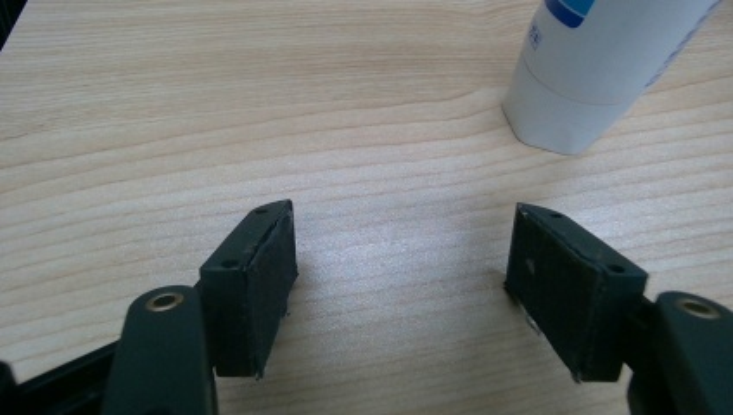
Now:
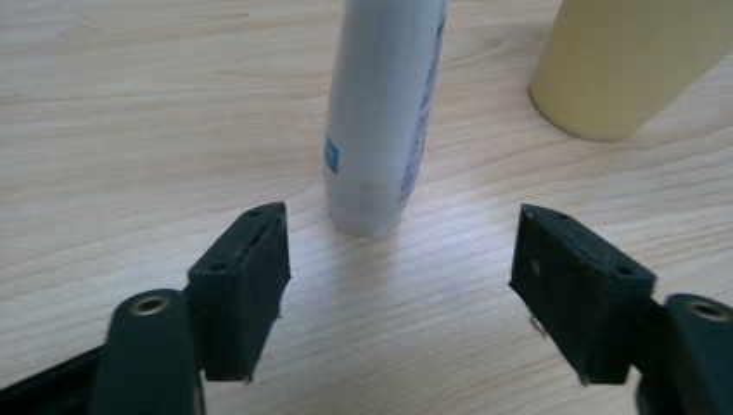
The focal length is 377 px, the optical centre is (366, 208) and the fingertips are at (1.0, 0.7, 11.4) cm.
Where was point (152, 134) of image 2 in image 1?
[286, 23]
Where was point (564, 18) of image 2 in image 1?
out of view
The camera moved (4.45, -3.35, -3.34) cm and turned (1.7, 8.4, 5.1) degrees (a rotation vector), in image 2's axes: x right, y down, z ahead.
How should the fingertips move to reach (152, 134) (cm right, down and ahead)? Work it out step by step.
Same point in image 1: (286, 23)
Lens distortion: small
Corrected for the turn = (286, 23) rotated by (-1.7, -8.4, -5.1) degrees = (211, 39)
Parallax in y = 39 - 134 = -95 px
Pixels from centre = 39 - 208 = -169 px
Depth = (focal length * move down - pixels from centre * move ahead) / parallax = (377 * (-3.35) - (-169) * (-3.34)) / (-95) = (-1262.95 - 564.46) / (-95) = -1827.41 / (-95) = 19.2 cm
Right of the camera = (x - centre x) * depth / focal length = (152 - 366) * 19.2 / 377 = -10.9 cm
Down from the camera = (y - centre y) * depth / focal length = (134 - 208) * 19.2 / 377 = -3.8 cm
Offset = (right, down, depth) - fingertips = (-10.9, -3.8, 19.2) - (1.0, 0.7, 11.4) = (-11.9, -4.5, 7.8) cm
Between the fingers? no
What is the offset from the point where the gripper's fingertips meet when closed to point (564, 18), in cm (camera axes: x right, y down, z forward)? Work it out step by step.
Same point in image 1: out of view, so can't triangulate
Depth by eye: about 18.8 cm
Right of the camera: about 10.0 cm
Down from the camera: about -9.6 cm
Offset = (right, down, depth) - fingertips = (10.0, -9.6, 18.8) - (1.0, 0.7, 11.4) = (9.0, -10.3, 7.4) cm
Between the fingers? no
